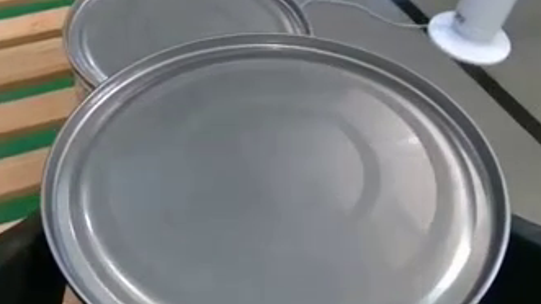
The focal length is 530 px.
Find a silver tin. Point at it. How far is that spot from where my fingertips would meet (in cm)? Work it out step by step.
Where the fingertips would meet: at (269, 229), depth ≈ 10.9 cm
Silver tin: at (280, 203), depth ≈ 9.1 cm
Ahead = object depth - fingertip depth = 9.1 - 10.9 = -1.8 cm
Right of the fingertips ≈ 0.0 cm
Down from the fingertips ≈ -0.7 cm
Straight-line distance = sqrt(ahead^2 + right^2 + down^2) = sqrt((-1.8)^2 + 0.0^2 + (-0.7)^2) = 1.9 cm
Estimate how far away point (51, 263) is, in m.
0.094
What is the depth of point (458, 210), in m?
0.088
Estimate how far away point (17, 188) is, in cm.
17.6
